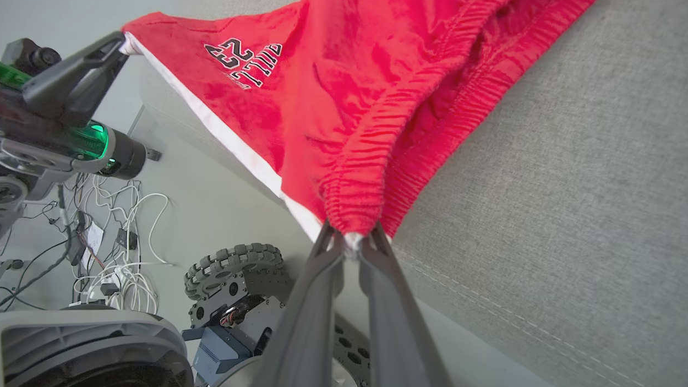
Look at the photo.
Which is closer to where the photo was taken from, pixel (172, 107) or pixel (225, 242)? Pixel (172, 107)
Which is closer to where the photo was taken from, pixel (194, 132) or pixel (599, 366)? Pixel (599, 366)
Which is closer to where the photo was taken from, pixel (163, 189) or pixel (53, 126)? Pixel (53, 126)
How far does the camera sit from pixel (85, 142)? Around 0.196 m
Estimate how far pixel (53, 126) lies from pixel (225, 242) in the physical scene. Around 0.608 m
What is the Euclidean distance between pixel (163, 189) and pixel (172, 107)? Around 0.717 m
I need the actual distance from pixel (85, 142) to pixel (194, 132), not the on-screen one. Around 0.172 m
